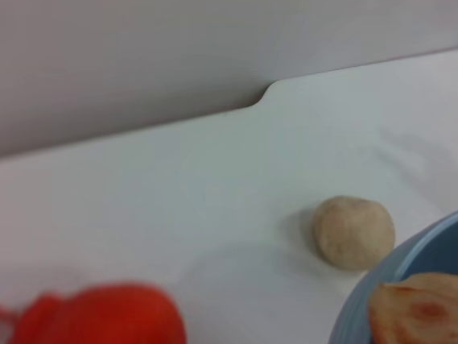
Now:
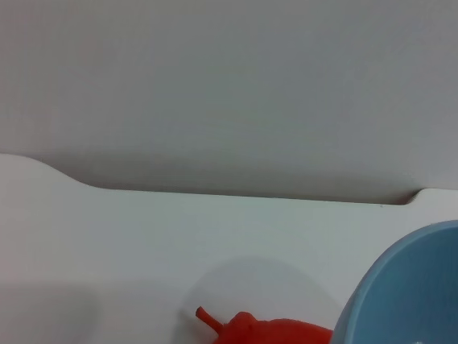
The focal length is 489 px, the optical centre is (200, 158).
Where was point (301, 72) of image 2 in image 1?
out of view
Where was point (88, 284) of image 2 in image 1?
out of view
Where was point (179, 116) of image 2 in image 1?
out of view
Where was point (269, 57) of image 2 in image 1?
out of view
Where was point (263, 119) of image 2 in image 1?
[33, 59]
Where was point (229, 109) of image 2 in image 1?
out of view
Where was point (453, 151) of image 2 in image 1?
[283, 38]
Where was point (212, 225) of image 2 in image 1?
[14, 195]
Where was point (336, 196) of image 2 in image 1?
[178, 117]
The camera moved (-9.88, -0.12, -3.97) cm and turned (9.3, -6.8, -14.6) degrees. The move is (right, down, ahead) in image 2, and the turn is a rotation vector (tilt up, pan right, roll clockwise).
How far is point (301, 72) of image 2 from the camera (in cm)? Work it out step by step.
In image 1: out of view, so can't triangulate
Depth ≈ 32.6 cm
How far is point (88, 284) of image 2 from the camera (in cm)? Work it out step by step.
In image 1: out of view, so can't triangulate
Depth ≈ 29.0 cm
